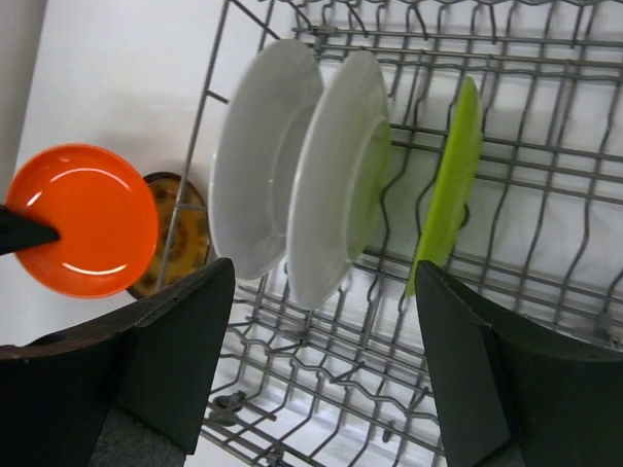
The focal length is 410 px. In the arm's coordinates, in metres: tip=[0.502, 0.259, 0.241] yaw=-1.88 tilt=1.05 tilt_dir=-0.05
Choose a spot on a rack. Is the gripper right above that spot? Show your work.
Rack: at (323, 387)
Going straight down, the gripper lands at: (436, 269)
Offset right in the picture ≈ -0.106 m
Offset up in the picture ≈ -0.108 m
Picture right, in the arm's axes = (cos(yaw), sin(yaw)) = (cos(-1.88), sin(-1.88)) = (-0.304, -0.953)
Picture up, in the arm's axes = (-sin(yaw), cos(yaw)) = (0.953, -0.304)
Move = offset right · picture right + offset up · picture up = -0.106 · (-0.304, -0.953) + (-0.108) · (0.953, -0.304) = (-0.071, 0.134) m
New position = tip + move = (0.502, 0.259) + (-0.071, 0.134) = (0.431, 0.393) m
Length of the move = √((-0.071)² + 0.134²) = 0.152 m
Lined up (within 0.02 m)? 0.152 ≥ 0.02, so no
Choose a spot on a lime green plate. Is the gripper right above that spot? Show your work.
Lime green plate: at (456, 173)
Going straight down, the gripper lands at: (436, 269)
Offset right in the picture ≈ 0.037 m
Offset up in the picture ≈ 0.053 m
Picture right, in the arm's axes = (cos(yaw), sin(yaw)) = (cos(-1.88), sin(-1.88)) = (-0.304, -0.953)
Picture up, in the arm's axes = (-sin(yaw), cos(yaw)) = (0.953, -0.304)
Move = offset right · picture right + offset up · picture up = 0.037 · (-0.304, -0.953) + 0.053 · (0.953, -0.304) = (0.039, -0.051) m
New position = tip + move = (0.502, 0.259) + (0.039, -0.051) = (0.541, 0.208) m
Length of the move = √(0.039² + (-0.051)²) = 0.064 m
Lined up (within 0.02 m)? 0.064 ≥ 0.02, so no
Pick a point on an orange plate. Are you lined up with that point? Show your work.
Orange plate: at (80, 189)
Going straight down, the gripper lands at: (436, 269)
Offset right in the picture ≈ -0.326 m
Offset up in the picture ≈ 0.077 m
Picture right, in the arm's axes = (cos(yaw), sin(yaw)) = (cos(-1.88), sin(-1.88)) = (-0.304, -0.953)
Picture up, in the arm's axes = (-sin(yaw), cos(yaw)) = (0.953, -0.304)
Move = offset right · picture right + offset up · picture up = -0.326 · (-0.304, -0.953) + 0.077 · (0.953, -0.304) = (0.172, 0.287) m
New position = tip + move = (0.502, 0.259) + (0.172, 0.287) = (0.674, 0.546) m
Length of the move = √(0.172² + 0.287²) = 0.335 m
Lined up (within 0.02 m)? 0.335 ≥ 0.02, so no
